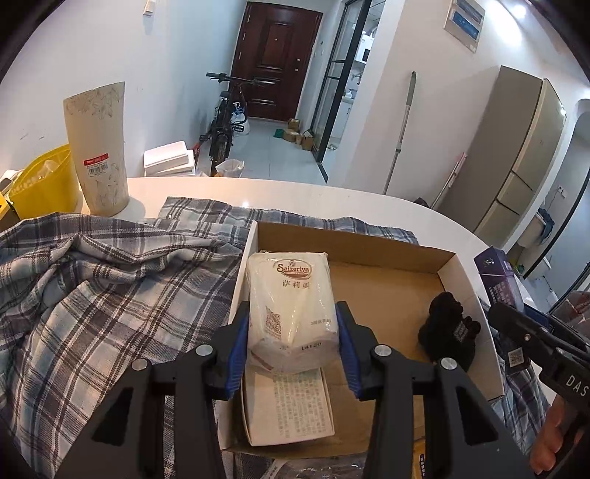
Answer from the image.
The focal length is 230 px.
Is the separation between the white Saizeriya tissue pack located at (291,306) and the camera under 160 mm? yes
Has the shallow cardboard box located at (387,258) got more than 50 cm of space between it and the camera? no
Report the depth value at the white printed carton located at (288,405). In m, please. 0.092 m
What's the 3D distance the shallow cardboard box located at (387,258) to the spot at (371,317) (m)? 0.071 m
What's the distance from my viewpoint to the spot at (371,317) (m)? 0.196 m
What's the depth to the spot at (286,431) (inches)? 3.2 in
